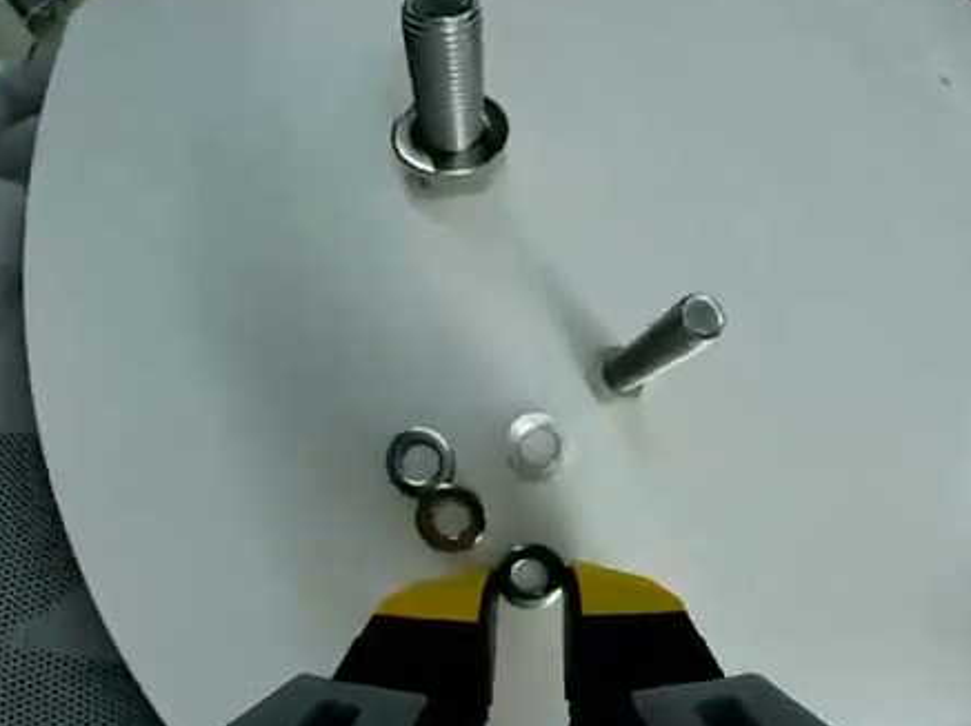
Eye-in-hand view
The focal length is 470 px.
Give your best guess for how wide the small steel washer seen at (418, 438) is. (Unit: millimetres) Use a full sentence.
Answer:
The real width of the small steel washer seen at (418, 438) is roughly 20 millimetres.
